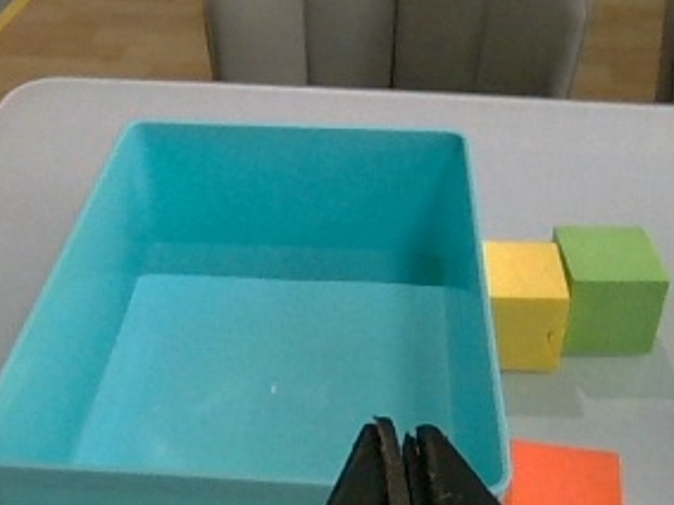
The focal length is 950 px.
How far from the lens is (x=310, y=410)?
562mm

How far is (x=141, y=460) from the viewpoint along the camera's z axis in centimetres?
52.7

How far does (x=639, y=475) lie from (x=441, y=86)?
2.096ft

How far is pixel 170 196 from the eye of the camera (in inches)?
26.71

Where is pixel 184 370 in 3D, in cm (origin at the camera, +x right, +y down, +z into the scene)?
(-9.5, 7.3, 59.1)

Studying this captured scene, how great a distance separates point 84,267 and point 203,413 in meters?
0.110

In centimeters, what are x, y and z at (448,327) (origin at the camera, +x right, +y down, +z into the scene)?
(7.2, 4.8, 61.5)

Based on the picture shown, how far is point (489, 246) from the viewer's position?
1.984 ft

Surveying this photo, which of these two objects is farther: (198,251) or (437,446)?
(198,251)

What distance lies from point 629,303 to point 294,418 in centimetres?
21.6

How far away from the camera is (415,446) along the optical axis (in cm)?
9.3

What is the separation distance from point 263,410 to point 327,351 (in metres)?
0.066

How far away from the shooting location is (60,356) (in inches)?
19.85

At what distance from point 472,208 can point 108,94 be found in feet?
1.707

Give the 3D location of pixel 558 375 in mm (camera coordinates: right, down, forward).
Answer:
(138, 77, 597)

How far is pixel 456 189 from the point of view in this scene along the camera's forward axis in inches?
24.58

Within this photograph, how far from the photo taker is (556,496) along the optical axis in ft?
1.429

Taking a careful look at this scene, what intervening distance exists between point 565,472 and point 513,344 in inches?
5.64

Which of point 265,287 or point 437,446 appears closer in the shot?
point 437,446

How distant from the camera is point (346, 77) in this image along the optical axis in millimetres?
1101
